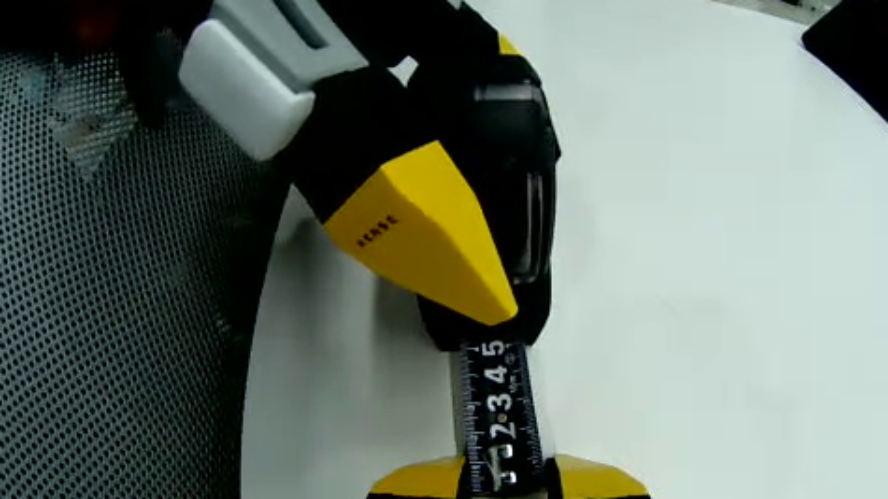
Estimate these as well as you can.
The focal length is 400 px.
**Question:** How wide is the black tape measure, so I know how far to open the claw?
**Answer:** 0.024 m

